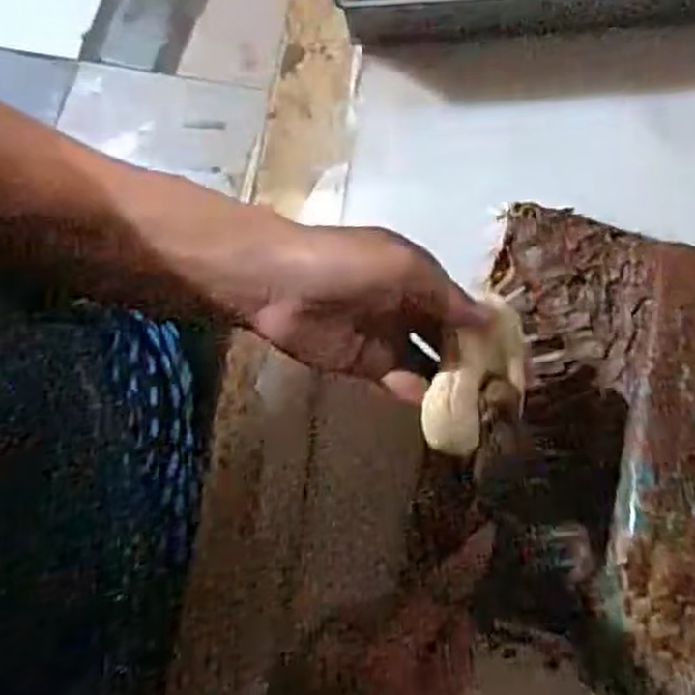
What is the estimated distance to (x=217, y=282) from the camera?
39.5 centimetres

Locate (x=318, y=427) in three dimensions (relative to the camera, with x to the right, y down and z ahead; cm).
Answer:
(-1.5, 4.6, 52.9)

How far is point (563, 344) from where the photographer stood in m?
0.512

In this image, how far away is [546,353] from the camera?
1.692ft

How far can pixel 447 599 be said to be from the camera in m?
0.490

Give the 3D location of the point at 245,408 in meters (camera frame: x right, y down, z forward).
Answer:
(-0.062, 0.033, 0.532)

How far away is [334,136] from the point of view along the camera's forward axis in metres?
0.551

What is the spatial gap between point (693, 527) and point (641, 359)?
0.098 meters

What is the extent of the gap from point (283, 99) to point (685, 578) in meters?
0.410

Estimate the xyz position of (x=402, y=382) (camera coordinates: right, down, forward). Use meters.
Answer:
(0.032, 0.016, 0.425)

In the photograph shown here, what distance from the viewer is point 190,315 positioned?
0.410 m

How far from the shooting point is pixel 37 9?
167.7 centimetres

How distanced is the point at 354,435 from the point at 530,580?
13.9cm

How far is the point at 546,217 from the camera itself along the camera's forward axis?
0.511 metres

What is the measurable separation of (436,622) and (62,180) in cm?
32.1

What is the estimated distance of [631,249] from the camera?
0.491 meters

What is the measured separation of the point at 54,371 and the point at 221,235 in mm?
135
